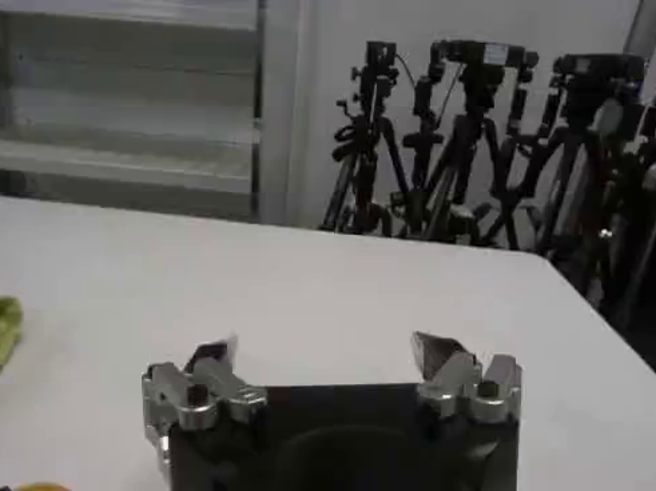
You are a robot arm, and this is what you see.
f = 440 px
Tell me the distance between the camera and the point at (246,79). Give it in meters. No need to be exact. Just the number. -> 1.3
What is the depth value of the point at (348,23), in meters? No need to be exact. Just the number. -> 1.4
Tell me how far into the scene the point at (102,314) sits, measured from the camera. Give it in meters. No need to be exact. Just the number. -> 0.4
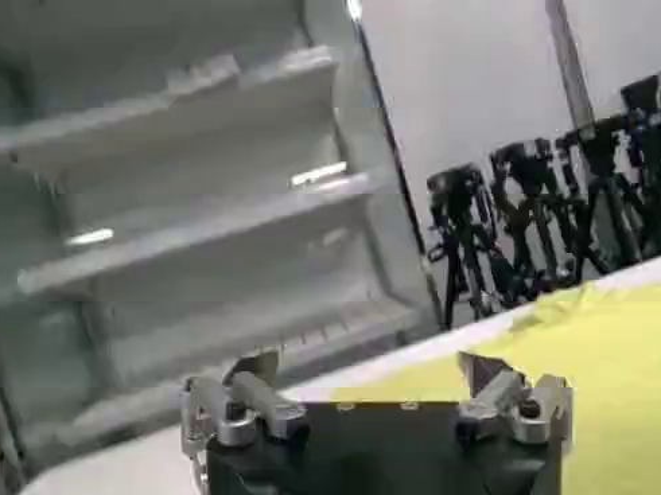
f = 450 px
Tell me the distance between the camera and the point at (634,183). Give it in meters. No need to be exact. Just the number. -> 1.4
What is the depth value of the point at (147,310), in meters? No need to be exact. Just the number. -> 1.4
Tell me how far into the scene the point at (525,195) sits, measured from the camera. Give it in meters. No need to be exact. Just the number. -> 1.4
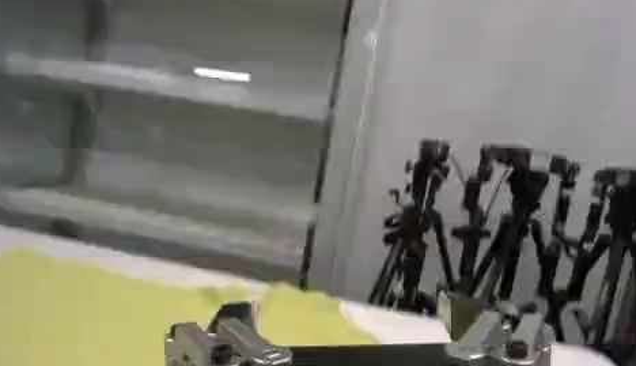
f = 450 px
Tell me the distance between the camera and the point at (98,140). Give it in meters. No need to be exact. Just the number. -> 1.4
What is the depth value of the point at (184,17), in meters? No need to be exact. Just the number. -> 1.4
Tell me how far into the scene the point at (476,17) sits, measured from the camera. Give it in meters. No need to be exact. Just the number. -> 1.5
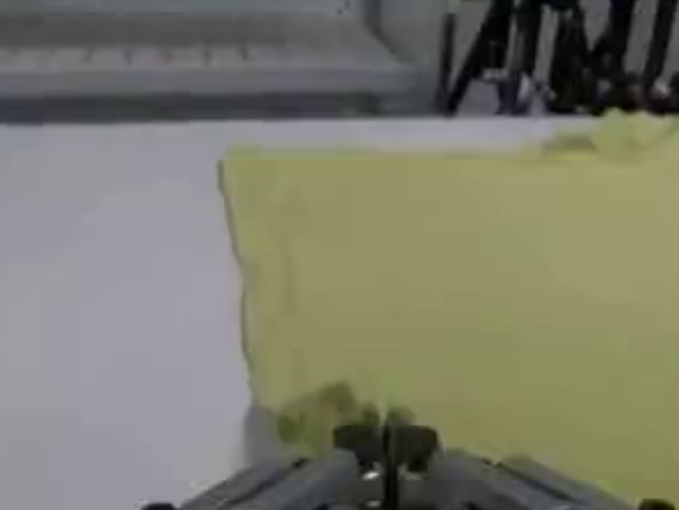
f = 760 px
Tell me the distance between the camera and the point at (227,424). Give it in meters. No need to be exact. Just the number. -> 0.3
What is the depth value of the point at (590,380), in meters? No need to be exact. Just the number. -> 0.3
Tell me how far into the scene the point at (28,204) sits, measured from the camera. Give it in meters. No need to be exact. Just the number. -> 0.5
